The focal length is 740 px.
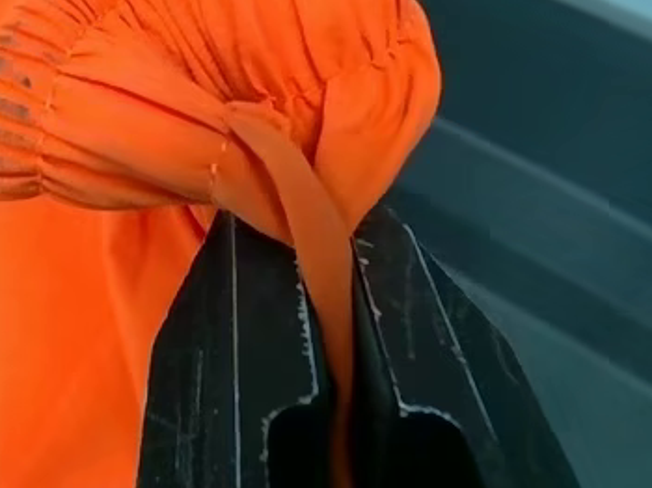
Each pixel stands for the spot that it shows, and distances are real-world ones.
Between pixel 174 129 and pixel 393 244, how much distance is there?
0.026m

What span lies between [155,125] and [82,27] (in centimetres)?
1.6

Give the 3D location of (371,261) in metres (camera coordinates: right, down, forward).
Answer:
(0.004, 0.001, 0.072)

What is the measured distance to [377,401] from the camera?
0.065m

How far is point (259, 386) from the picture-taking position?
62 millimetres

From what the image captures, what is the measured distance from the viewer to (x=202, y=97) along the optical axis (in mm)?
77

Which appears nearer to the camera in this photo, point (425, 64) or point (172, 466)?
point (172, 466)

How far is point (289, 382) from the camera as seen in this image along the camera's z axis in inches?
2.46

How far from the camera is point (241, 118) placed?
75mm

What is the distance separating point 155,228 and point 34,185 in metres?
0.030

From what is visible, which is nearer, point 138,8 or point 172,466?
point 172,466

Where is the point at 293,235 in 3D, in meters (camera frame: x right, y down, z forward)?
(-0.003, -0.001, 0.072)

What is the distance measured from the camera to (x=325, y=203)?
7.3 cm

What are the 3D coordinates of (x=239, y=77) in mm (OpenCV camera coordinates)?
(-10, -19, 81)

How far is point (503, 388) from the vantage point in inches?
2.56

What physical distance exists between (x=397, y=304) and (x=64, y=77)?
44mm

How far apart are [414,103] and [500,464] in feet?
0.131

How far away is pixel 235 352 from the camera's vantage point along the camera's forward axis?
0.064m

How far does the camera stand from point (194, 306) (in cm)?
6.8
